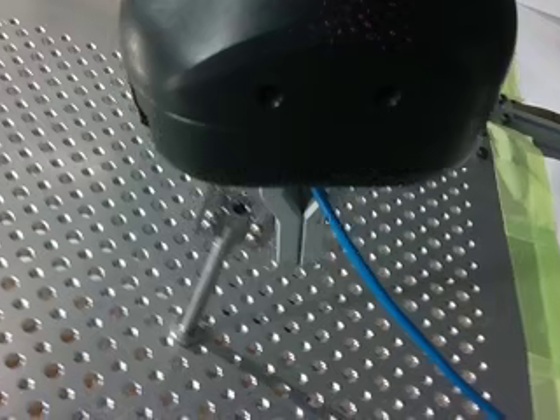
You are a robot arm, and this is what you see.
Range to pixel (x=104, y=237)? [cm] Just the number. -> 32.0
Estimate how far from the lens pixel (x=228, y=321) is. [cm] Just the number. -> 31.3
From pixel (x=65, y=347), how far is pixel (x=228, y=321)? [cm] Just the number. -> 9.1
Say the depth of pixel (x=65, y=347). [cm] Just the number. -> 27.4
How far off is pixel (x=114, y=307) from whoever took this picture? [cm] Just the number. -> 29.6
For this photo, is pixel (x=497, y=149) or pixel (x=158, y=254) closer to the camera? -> pixel (x=158, y=254)
